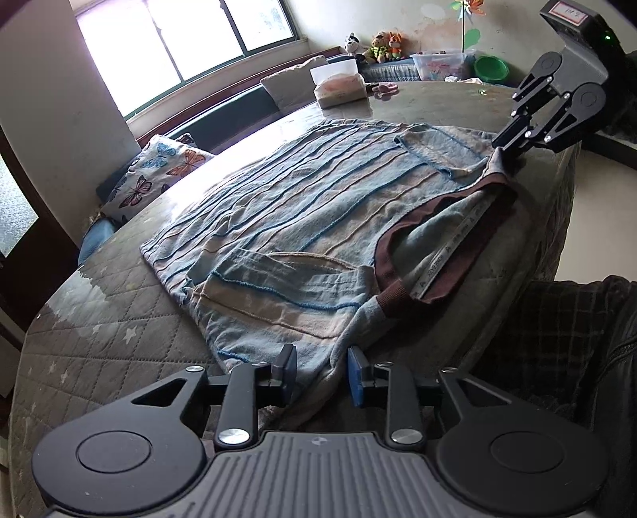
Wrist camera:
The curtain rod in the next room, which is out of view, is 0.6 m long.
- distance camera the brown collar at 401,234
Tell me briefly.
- 216 mm or so.
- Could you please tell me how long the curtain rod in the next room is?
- 0.6 m long
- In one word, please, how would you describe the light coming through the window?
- Bright
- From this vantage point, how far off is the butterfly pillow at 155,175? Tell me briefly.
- 1364 mm from the camera.
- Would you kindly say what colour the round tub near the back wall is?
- The round tub is green.
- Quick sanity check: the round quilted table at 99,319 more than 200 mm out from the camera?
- Yes
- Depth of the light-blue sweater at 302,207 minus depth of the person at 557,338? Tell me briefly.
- It's 95 mm deeper.
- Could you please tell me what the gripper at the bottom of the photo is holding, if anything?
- It doesn't appear to be holding anything between its jaws.
